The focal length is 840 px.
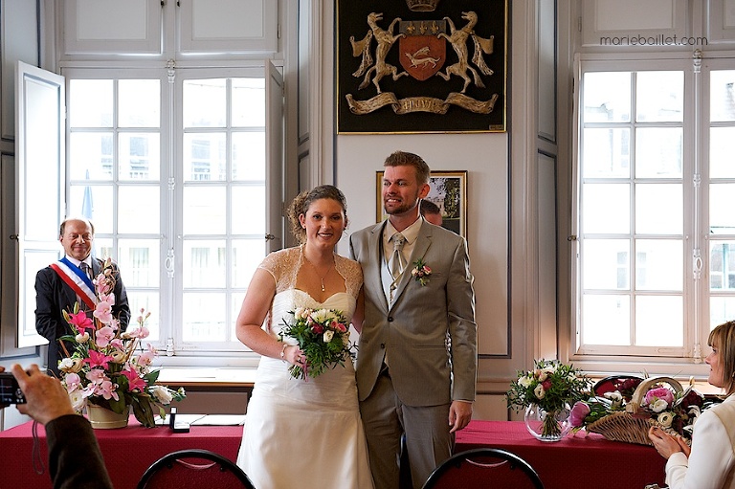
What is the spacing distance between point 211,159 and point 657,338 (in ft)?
11.4

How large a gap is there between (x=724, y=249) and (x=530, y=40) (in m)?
2.05

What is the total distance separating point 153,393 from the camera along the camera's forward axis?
132 inches

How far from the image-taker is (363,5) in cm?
565

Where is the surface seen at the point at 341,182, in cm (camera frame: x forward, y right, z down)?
(566, -18, -42)

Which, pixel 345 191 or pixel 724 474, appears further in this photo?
pixel 345 191

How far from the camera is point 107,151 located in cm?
626

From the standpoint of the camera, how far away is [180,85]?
6.23 m

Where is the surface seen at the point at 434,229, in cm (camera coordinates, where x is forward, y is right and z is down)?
(337, 27, -6)

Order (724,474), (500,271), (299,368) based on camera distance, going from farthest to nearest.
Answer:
(500,271), (299,368), (724,474)

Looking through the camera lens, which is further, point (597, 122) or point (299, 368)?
point (597, 122)

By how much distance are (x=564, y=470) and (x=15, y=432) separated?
2.12 meters

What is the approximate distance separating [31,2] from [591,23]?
409 centimetres

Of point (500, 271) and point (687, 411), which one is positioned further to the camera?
point (500, 271)

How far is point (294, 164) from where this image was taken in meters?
6.21

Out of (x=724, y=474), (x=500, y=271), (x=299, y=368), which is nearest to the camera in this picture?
(x=724, y=474)

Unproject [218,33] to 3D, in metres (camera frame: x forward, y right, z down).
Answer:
(6.23, -1.10, -1.57)

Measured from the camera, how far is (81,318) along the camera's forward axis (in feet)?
10.7

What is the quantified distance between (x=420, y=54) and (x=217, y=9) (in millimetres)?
1661

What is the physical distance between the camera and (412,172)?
3.26 m

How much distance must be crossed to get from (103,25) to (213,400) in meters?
2.93

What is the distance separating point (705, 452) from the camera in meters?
2.29

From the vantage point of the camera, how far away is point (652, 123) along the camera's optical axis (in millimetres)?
5992
